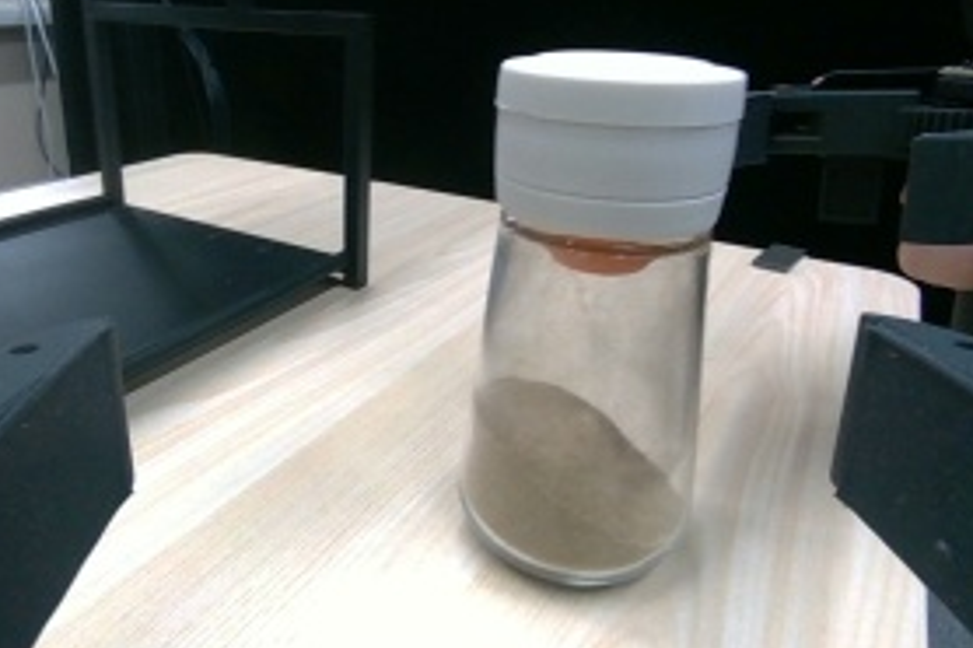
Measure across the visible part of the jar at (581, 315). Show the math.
Real size ≈ 5.0 cm
Edges: (489, 303), (701, 331)
Size in the image = √((701 − 489)² + (331 − 303)²) = 214 px
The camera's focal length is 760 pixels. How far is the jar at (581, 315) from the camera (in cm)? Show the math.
Distance from the camera = focal length × real size / size in the image = 760 × 5.0 / 214 = 17.8 cm
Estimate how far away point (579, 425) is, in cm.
18.0
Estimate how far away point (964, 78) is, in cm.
22.8
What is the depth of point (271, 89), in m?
1.39
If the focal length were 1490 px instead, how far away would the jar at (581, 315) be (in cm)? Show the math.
Distance from the camera = focal length × real size / size in the image = 1490 × 5.0 / 214 = 34.8 cm
